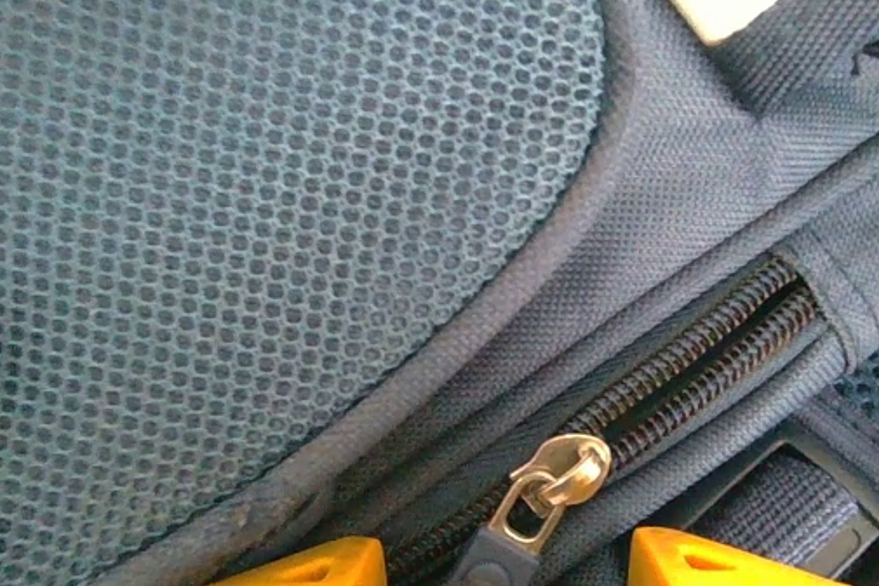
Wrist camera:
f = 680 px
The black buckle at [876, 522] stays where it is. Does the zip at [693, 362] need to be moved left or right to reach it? Right
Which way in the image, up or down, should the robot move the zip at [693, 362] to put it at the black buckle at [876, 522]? Down
